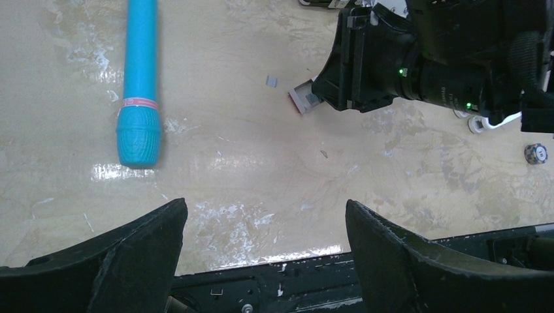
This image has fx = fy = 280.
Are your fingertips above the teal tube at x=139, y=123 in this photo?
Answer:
No.
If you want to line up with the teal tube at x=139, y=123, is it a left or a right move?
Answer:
Left.
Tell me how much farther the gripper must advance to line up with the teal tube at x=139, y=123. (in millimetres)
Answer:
140 mm.
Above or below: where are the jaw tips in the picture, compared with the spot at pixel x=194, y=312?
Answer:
Above.
